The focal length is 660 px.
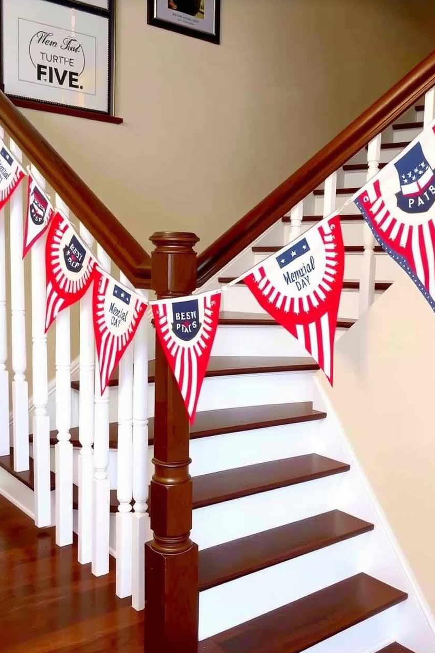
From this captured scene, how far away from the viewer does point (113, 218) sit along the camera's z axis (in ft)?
5.79

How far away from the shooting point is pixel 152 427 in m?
2.18

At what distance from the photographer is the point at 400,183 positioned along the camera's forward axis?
1.65m

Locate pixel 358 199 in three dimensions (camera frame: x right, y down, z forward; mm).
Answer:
(356, -318, 1663)

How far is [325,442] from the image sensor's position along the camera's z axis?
2364 millimetres

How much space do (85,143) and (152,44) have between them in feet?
1.84

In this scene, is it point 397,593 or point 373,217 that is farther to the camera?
point 397,593

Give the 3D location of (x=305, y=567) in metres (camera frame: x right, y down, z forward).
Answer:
(0.27, 0.75, 2.01)

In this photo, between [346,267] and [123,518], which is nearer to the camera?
[123,518]

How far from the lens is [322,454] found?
7.81 feet

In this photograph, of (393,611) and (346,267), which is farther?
(346,267)

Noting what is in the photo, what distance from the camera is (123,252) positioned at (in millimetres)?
1702

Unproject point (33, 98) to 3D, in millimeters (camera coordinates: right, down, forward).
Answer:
(-705, -870, 2542)

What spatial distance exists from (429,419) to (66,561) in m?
1.20

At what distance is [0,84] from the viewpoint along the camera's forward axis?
2.43m

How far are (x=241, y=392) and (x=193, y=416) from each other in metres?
0.90

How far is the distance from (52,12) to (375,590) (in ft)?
7.87

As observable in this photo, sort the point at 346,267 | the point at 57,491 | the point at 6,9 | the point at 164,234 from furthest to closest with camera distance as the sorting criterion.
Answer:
the point at 346,267 → the point at 6,9 → the point at 57,491 → the point at 164,234

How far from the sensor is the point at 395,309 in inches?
82.2

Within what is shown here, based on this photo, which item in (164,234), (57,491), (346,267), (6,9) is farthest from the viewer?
(346,267)

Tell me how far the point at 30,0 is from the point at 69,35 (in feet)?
0.59

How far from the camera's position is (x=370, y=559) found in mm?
2198

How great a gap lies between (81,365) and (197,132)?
1569 millimetres
